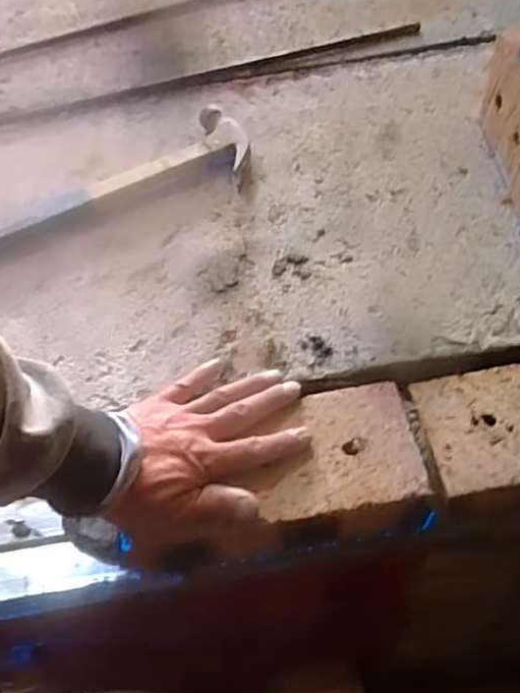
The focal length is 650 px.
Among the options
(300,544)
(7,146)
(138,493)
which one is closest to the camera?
(138,493)

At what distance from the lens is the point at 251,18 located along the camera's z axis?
971 millimetres

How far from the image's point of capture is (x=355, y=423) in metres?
0.526

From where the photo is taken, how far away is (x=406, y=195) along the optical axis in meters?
0.700

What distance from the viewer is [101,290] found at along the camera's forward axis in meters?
0.651

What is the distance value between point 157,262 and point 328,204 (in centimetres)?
19.5

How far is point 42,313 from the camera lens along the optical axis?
2.087 ft

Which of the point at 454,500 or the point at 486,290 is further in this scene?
the point at 486,290

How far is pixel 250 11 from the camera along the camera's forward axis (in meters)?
0.981

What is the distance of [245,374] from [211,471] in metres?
0.108

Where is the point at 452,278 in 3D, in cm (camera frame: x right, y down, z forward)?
(18.4, -6.5, 62.0)

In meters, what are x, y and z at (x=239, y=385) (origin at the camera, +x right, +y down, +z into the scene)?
(-0.017, 0.032, 0.540)

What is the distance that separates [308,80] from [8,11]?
0.528 m

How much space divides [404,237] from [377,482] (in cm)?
27.9

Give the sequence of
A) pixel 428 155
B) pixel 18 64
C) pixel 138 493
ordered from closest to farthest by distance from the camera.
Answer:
1. pixel 138 493
2. pixel 428 155
3. pixel 18 64

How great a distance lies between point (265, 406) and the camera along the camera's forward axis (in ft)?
1.721

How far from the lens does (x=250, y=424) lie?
0.511 m

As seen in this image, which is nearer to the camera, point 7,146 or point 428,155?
point 428,155

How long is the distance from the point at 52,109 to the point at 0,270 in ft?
0.967

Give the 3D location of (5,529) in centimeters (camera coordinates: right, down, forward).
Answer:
(-21.5, 15.5, 54.9)

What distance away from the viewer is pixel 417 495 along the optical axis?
0.482 meters

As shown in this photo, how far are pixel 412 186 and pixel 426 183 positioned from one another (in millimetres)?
16

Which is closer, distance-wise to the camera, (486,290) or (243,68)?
(486,290)
